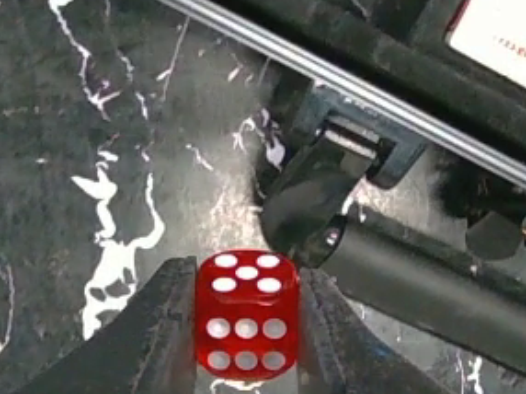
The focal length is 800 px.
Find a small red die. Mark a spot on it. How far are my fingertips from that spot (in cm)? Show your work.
Where the fingertips would meet: at (244, 281), depth ≈ 14.9 cm
Small red die: at (247, 278), depth ≈ 13.9 cm
Ahead = object depth - fingertip depth = 13.9 - 14.9 = -1.0 cm
Right of the fingertips ≈ 0.1 cm
Down from the fingertips ≈ -0.2 cm
Straight-line distance = sqrt(ahead^2 + right^2 + down^2) = sqrt((-1.0)^2 + 0.1^2 + (-0.2)^2) = 1.0 cm
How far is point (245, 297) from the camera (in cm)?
13.7
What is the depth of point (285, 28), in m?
0.20
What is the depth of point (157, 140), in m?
0.25
